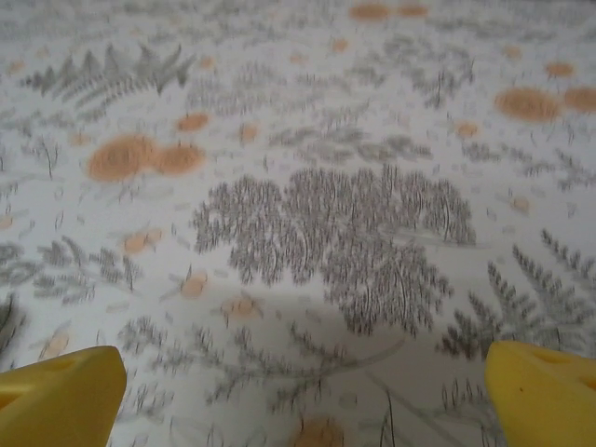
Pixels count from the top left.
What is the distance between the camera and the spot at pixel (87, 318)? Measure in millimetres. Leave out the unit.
178

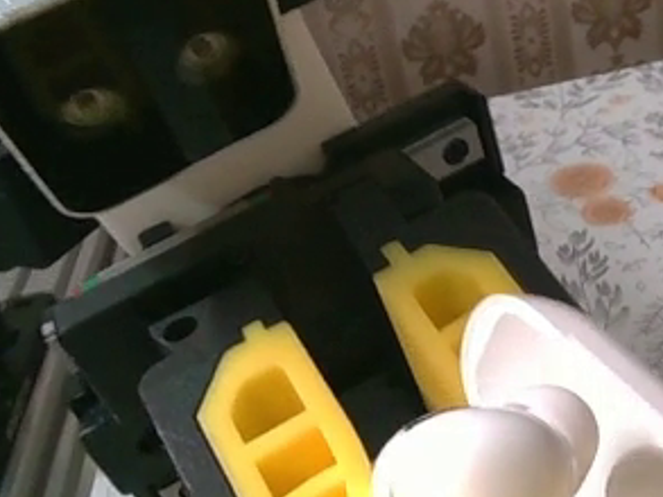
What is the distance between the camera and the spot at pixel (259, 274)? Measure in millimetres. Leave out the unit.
165

